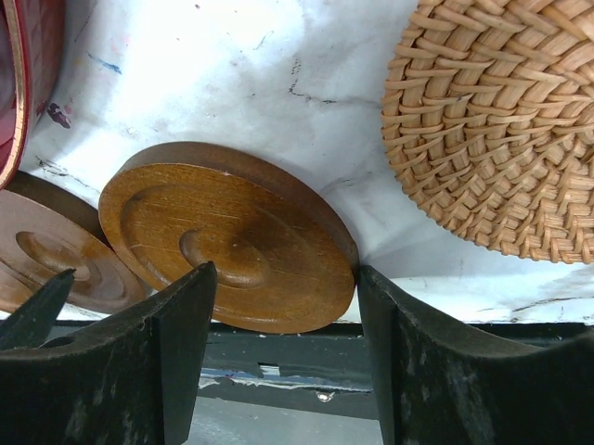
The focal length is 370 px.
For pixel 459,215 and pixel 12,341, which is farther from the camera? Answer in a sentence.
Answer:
Pixel 12,341 is farther.
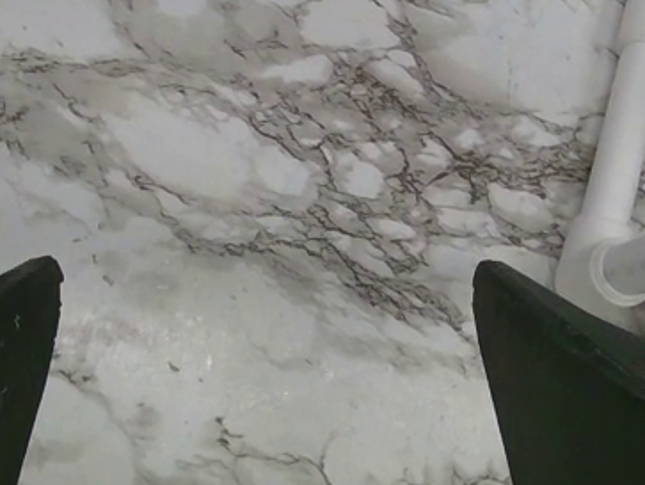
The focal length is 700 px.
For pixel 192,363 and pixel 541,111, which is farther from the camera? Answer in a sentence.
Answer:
Pixel 541,111 is farther.
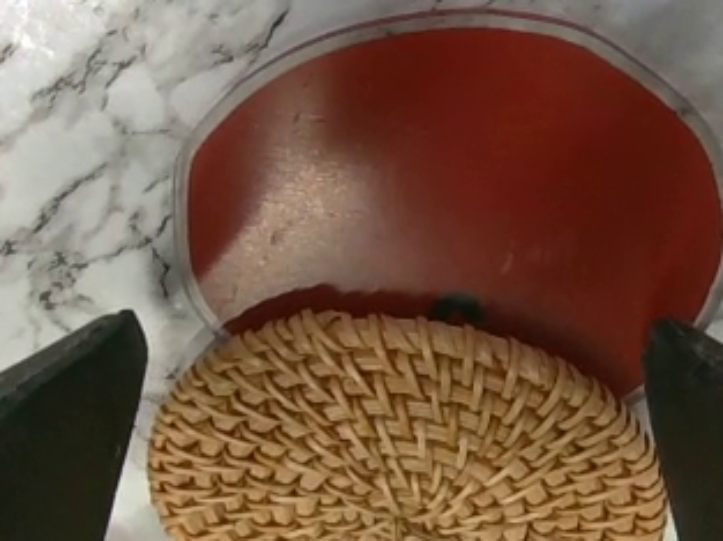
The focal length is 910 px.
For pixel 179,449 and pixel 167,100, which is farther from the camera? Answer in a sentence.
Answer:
Pixel 179,449 is farther.
